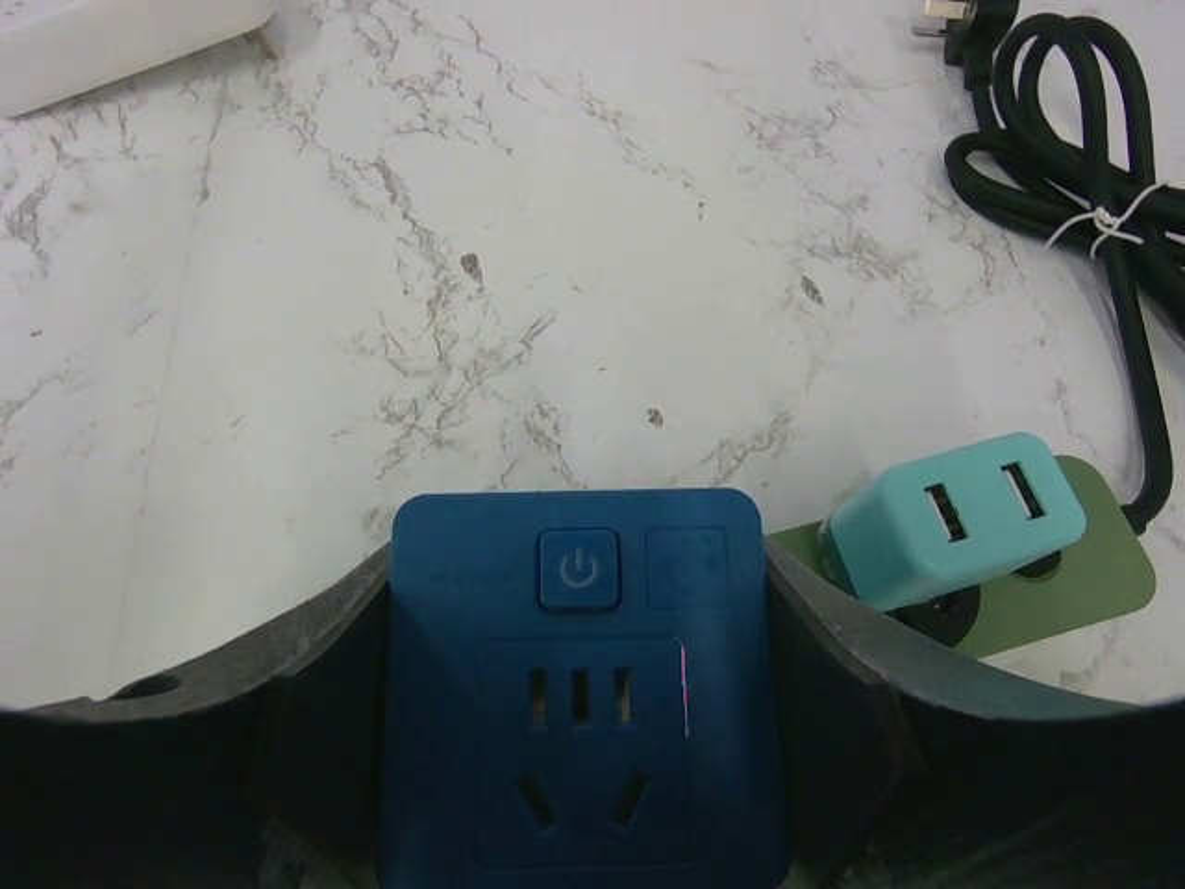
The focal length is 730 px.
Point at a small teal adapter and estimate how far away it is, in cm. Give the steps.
Pixel: (952, 519)
Opposite edges: (827, 563), (1065, 481)
Apparent size = √((1065 - 827)² + (563 - 481)²) = 252 px
Real size ≈ 5.9 cm
Distance from the camera = focal length · real size / apparent size = 730 · 5.9 / 252 = 17.1 cm
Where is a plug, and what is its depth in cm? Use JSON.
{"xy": [982, 36], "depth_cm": 30.3}
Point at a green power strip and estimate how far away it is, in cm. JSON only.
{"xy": [1104, 578], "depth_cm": 20.4}
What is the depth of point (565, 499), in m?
0.12
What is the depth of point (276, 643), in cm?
8.9
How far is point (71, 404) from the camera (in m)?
0.26
